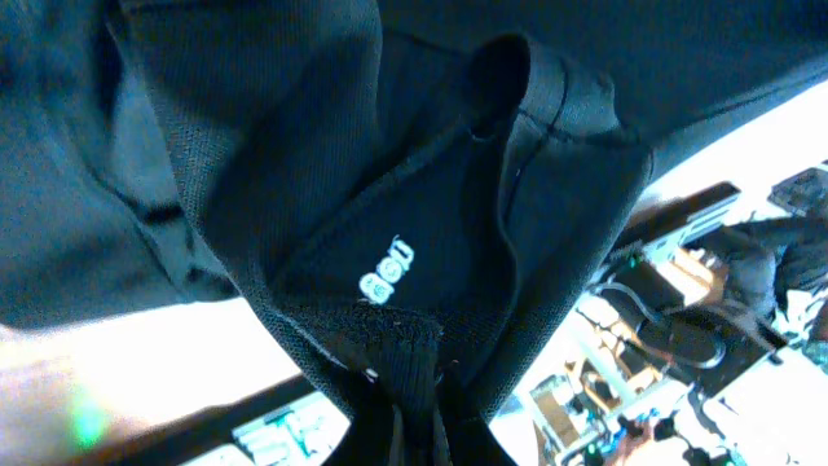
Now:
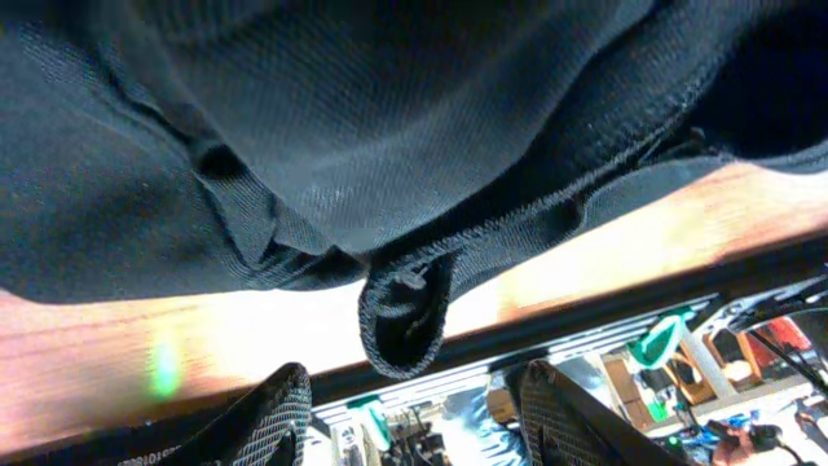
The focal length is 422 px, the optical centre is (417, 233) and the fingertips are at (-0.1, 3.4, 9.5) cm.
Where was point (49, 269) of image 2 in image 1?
[28, 302]
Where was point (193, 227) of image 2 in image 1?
[135, 262]
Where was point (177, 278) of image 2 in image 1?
[125, 299]
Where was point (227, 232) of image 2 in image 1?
[159, 263]
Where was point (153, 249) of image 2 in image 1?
[107, 280]
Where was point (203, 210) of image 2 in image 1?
[142, 249]
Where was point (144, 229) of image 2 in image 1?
[100, 266]
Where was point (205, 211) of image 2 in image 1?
[143, 250]
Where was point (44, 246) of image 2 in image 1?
[26, 285]
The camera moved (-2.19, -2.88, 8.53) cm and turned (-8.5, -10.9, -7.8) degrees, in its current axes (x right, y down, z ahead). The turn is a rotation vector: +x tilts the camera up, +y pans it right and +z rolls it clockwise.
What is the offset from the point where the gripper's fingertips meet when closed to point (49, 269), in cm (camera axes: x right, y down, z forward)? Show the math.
Same point in image 1: (28, 302)
Lens distortion: small
Corrected for the turn = (28, 302) rotated by (8.5, 10.9, 7.8) degrees = (156, 193)
Shift in x = 156 − 49 = 107 px
Pixels from centre = 156 − 417 = -261 px
Depth = (focal length × move right − pixels from centre × move ahead) / shift = (422 × (-2.19) − (-261) × 8.53) / 107 = (-924.18 − (-2226.33)) / 107 = 1302.15 / 107 = 12.2 cm
Right of the camera ≈ -10.8 cm
Down from the camera ≈ 1.1 cm
From the fingertips = (right, down, depth) − fingertips = (-10.8, 1.1, 12.2) − (-0.1, 3.4, 9.5) = (-10.7, -2.3, 2.7) cm
Between the fingers? no
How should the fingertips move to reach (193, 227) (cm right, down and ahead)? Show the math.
Same point in image 1: (135, 262)
Lens distortion: small
Corrected for the turn = (135, 262) rotated by (8.5, 10.9, 7.8) degrees = (240, 170)
Shift in y = 170 − 227 = -57 px
Pixels from centre = 170 − 233 = -63 px
Depth = (focal length × move down − pixels from centre × move ahead) / shift = (422 × (-2.88) − (-63) × 8.53) / (-57) = (-1215.36 − (-537.39)) / (-57) = -677.97 / (-57) = 11.9 cm
Right of the camera = (x − centre x) × depth / focal length = (193 − 417) × 11.9 / 422 = -6.3 cm
Down from the camera = (y − centre y) × depth / focal length = (227 − 233) × 11.9 / 422 = -0.2 cm
From the fingertips = (right, down, depth) − fingertips = (-6.3, -0.2, 11.9) − (-0.1, 3.4, 9.5) = (-6.2, -3.6, 2.4) cm
Between the fingers? no
